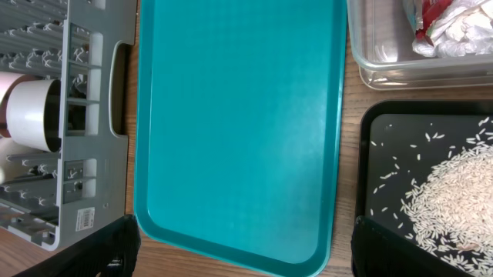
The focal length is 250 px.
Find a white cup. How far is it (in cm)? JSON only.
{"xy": [33, 106], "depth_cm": 34.9}
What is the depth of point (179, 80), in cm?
37.8
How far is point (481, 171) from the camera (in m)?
0.229
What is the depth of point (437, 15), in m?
0.189
